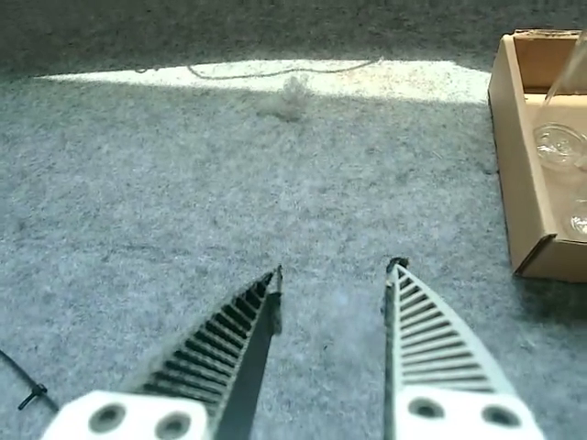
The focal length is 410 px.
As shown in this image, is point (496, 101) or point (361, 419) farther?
point (496, 101)

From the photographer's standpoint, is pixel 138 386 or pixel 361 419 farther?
pixel 361 419

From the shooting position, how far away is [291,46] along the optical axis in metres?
0.341

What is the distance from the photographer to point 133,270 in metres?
0.242

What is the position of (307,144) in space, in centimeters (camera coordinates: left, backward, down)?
(-1.0, -28.2, -5.1)

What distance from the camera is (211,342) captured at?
0.101 metres

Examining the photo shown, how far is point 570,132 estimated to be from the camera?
26.4 cm

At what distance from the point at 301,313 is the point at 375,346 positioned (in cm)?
4.1

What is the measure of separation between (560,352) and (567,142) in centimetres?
13.6

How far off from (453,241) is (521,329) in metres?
0.055

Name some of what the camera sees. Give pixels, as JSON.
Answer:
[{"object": "black cable tie", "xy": [38, 390]}, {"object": "thin cable", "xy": [275, 73]}]

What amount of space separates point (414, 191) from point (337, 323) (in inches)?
3.77

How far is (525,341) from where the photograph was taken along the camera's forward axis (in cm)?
20.0

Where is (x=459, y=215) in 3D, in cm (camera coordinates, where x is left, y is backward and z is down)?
(-9.6, -24.1, -0.2)

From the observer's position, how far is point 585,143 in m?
0.258

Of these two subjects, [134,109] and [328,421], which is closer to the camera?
[328,421]

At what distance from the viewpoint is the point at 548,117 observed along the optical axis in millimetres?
274

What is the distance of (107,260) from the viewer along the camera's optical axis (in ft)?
0.811
